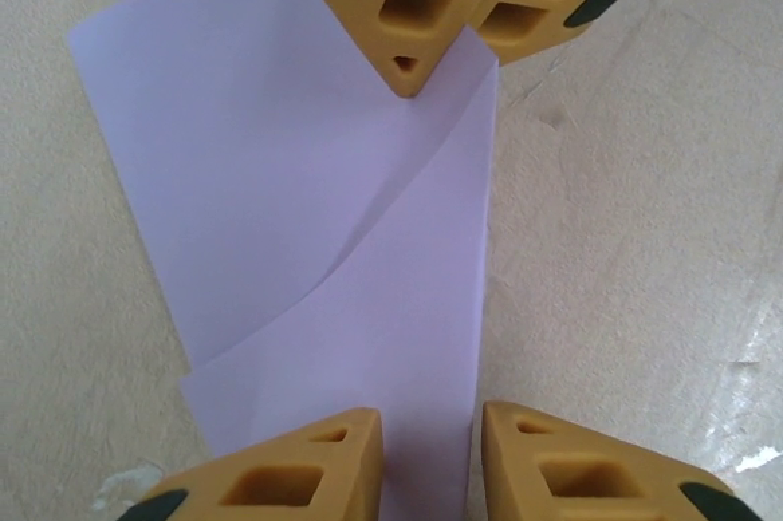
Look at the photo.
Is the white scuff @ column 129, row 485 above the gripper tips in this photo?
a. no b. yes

a

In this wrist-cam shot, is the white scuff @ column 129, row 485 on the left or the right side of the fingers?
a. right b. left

b

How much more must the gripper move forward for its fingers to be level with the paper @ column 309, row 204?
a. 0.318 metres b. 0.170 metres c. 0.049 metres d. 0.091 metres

c

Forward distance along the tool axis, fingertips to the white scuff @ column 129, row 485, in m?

0.007 metres

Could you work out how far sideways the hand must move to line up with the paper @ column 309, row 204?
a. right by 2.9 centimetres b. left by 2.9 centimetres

b

